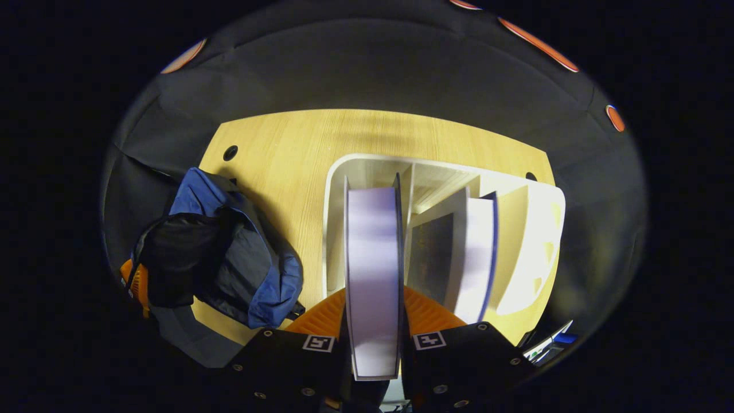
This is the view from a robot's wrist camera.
From the viewpoint of this shot, is the bag at [269, 281] under 14 centimeters away? Reply YES or NO. Answer: NO
From the viewpoint of this shot, is the pale-edged book at [373, 241] under 30 centimeters away? Reply YES or NO. Answer: YES
From the viewpoint of this shot, is the white bookshelf at [435, 167] under 47 centimeters away? Reply YES or NO. Answer: YES
From the viewpoint of this shot, is the surface at [219, 166] under 20 centimeters away? Reply YES or NO. Answer: NO
From the viewpoint of this shot, is the surface at [284, 295] under 17 centimeters away? Reply YES or NO. Answer: NO
From the viewpoint of this shot, is the surface at [479, 212] under 30 centimeters away? Reply YES or NO. Answer: YES
Who is nearer to the camera, the surface at [444, 204] or the surface at [285, 189]? Answer: the surface at [444, 204]
What depth does the camera see the surface at [268, 324] at? Answer: 30.4 centimeters
